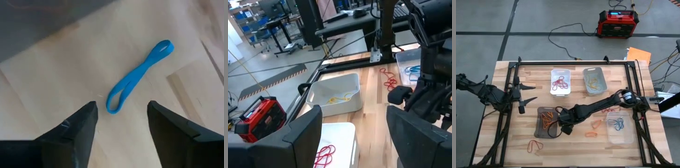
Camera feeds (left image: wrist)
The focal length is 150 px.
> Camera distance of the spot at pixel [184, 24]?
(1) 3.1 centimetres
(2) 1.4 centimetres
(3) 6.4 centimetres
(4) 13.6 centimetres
4
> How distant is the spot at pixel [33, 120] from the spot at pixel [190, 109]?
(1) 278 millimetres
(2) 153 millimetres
2
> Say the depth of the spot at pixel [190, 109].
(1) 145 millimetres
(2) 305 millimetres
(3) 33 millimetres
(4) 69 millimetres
1
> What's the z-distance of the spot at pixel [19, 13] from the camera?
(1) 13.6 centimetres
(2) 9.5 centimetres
1
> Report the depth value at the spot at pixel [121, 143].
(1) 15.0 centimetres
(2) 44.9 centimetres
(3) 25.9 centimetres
1
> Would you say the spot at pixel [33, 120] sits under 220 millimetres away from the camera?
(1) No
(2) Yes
2
